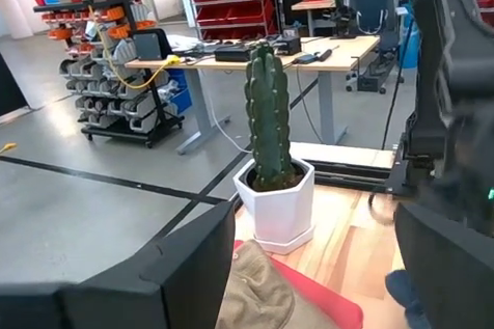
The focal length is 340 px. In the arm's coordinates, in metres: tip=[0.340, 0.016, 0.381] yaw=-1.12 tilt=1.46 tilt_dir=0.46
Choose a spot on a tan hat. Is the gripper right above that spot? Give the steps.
Tan hat: pixel (254, 303)
Where the gripper would land: below the picture
Offset right in the picture ≈ -0.072 m
Offset up in the picture ≈ 0.199 m
Picture right, in the arm's axes = (cos(yaw), sin(yaw)) = (cos(-1.12), sin(-1.12)) = (0.436, -0.900)
Picture up, in the arm's axes = (-sin(yaw), cos(yaw)) = (0.900, 0.436)
Move = offset right × picture right + offset up × picture up = -0.072 × (0.436, -0.900) + 0.199 × (0.900, 0.436) = (0.148, 0.152) m
Target = tip + move = (0.340, 0.016) + (0.148, 0.152) = (0.488, 0.168) m
Distance to move = √(0.148² + 0.152²) = 0.212 m
Lined up (within 0.02 m)? 0.212 ≥ 0.02, so no
